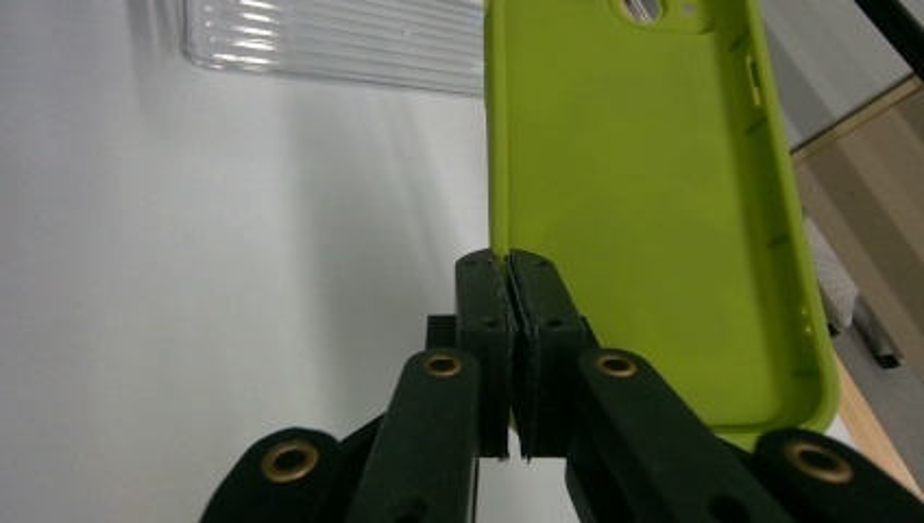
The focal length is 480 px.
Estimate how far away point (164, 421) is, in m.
0.148
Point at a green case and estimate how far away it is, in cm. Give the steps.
Location: (643, 184)
Endpoints: (495, 250), (793, 186)
Size in pixels = √((793 − 495)² + (250 − 186)²) = 305 px
Physical size ≈ 6.5 cm
Distance = focal length × physical size / size in pixels = 480 × 6.5 / 305 = 10.2 cm
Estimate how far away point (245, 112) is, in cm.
21.5
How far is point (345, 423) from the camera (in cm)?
17.3
